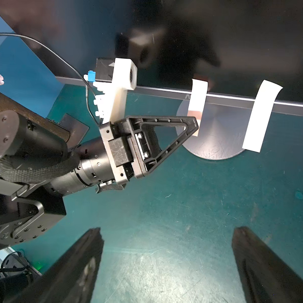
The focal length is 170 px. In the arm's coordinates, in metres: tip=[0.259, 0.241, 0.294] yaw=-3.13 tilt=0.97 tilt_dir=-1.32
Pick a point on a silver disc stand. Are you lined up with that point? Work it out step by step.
Silver disc stand: pixel (215, 136)
Where the gripper would land if lowered straight down: (210, 237)
Error right in the image: about 0.036 m
Error up in the image: about 0.201 m
Image right, in the arm's axes = (cos(yaw), sin(yaw)) = (cos(-3.13), sin(-3.13)) = (-1.000, -0.012)
Image up, in the arm's axes = (-sin(yaw), cos(yaw)) = (0.012, -1.000)
Move = error right * image right + error up * image up = 0.036 * (-1.000, -0.012) + 0.201 * (0.012, -1.000) = (-0.034, -0.201) m
New position = tip + move = (0.259, 0.241) + (-0.034, -0.201) = (0.225, 0.040) m
Distance to move = sqrt((-0.034)^2 + (-0.201)^2) = 0.204 m
Lined up (within 0.02 m)? 0.204 >= 0.02, so no
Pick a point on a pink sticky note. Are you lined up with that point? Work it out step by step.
Pink sticky note: pixel (197, 97)
Where the gripper would land if lowered straight down: (210, 237)
Error right in the image: about 0.020 m (measured in the arm's xy plane; from this camera angle, the point appears left of the landing spot)
Error up in the image: about 0.158 m
Image right, in the arm's axes = (cos(yaw), sin(yaw)) = (cos(-3.13), sin(-3.13)) = (-1.000, -0.012)
Image up, in the arm's axes = (-sin(yaw), cos(yaw)) = (0.012, -1.000)
Move = error right * image right + error up * image up = 0.020 * (-1.000, -0.012) + 0.158 * (0.012, -1.000) = (-0.018, -0.158) m
New position = tip + move = (0.259, 0.241) + (-0.018, -0.158) = (0.241, 0.083) m
Distance to move = sqrt((-0.018)^2 + (-0.158)^2) = 0.159 m
Lined up (within 0.02 m)? 0.159 >= 0.02, so no
